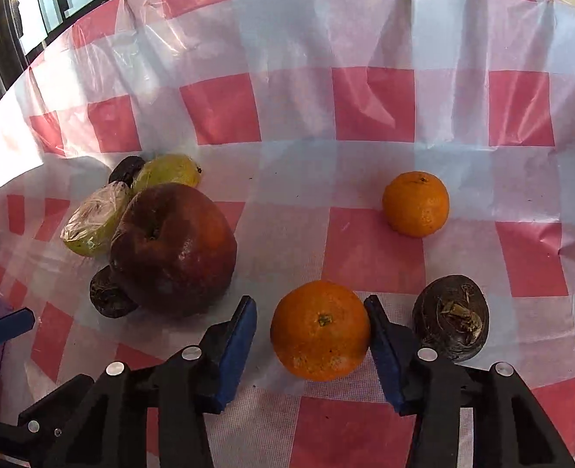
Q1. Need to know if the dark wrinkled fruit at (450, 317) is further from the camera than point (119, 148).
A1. No.

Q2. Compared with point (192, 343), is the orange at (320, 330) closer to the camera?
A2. Yes.

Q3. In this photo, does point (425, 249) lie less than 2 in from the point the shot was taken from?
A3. No.

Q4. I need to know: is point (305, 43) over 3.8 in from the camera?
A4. Yes.

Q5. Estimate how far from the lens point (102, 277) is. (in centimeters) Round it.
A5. 13 cm, roughly.

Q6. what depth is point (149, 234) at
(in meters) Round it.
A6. Maybe 0.11 m.

